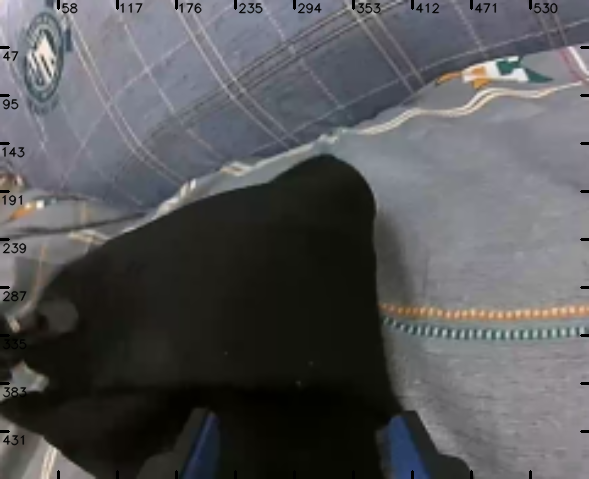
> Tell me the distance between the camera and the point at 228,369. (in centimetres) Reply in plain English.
15.0 centimeters, roughly.
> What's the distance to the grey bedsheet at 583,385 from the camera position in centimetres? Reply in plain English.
That's 11.9 centimeters.
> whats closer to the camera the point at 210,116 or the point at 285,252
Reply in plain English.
Looks like the point at 285,252.
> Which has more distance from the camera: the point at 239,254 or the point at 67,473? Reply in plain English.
the point at 67,473
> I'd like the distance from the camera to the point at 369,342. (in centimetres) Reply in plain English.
The depth is 17.3 centimeters.
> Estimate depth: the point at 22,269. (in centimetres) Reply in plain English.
Somewhere near 47.0 centimeters.
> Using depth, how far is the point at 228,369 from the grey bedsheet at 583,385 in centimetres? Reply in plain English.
Best guess: 13.3 centimeters.
